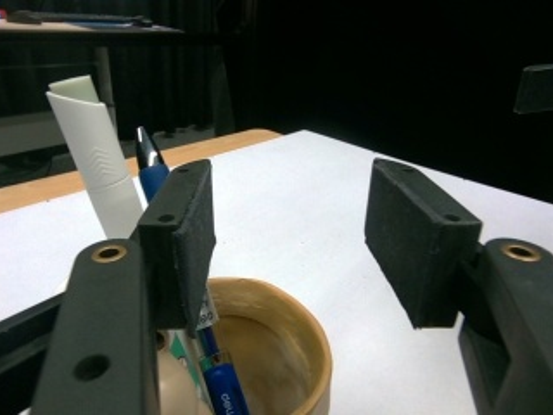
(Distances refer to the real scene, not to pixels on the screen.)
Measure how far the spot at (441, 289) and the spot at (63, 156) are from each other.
I get 2226 mm.
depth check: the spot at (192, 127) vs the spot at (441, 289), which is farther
That's the spot at (192, 127).
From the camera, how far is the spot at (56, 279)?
250 mm from the camera.
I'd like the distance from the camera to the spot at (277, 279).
Maybe 274 mm.
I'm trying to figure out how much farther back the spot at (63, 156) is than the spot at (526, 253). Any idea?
Something like 1881 mm.
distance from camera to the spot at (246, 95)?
1406 mm from the camera.
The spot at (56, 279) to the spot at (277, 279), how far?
My estimate is 153 mm.
